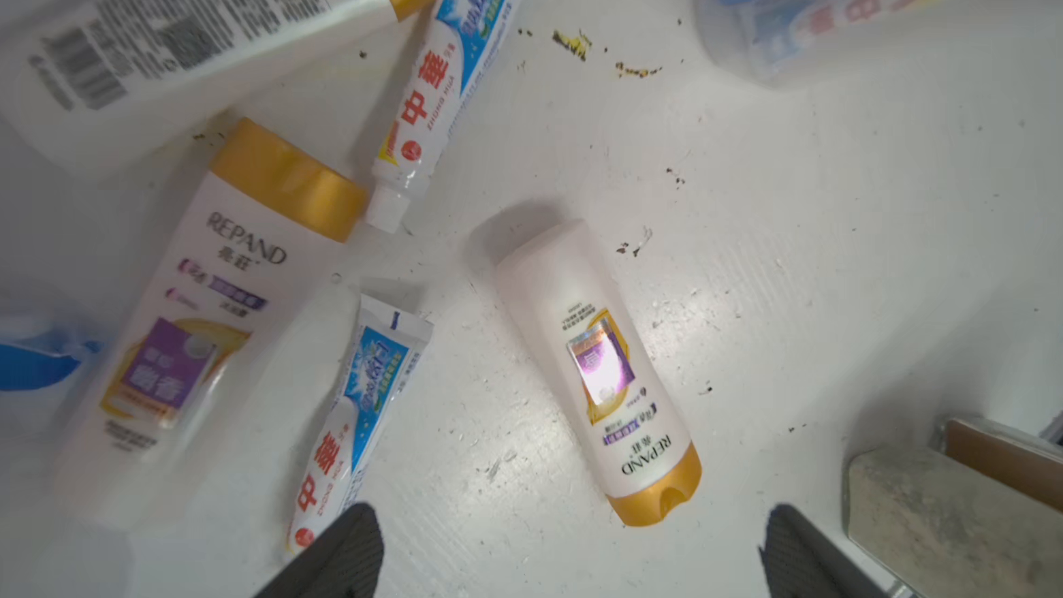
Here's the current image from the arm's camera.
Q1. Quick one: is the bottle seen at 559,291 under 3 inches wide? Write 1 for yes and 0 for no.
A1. 1

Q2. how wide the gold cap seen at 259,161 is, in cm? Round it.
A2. 2 centimetres

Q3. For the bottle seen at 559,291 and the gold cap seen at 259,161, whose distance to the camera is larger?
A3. The bottle, by depth.

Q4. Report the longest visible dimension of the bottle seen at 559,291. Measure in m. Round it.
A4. My estimate is 0.11 metres.

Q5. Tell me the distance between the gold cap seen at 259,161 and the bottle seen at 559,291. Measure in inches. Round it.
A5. It comes to 4 inches.

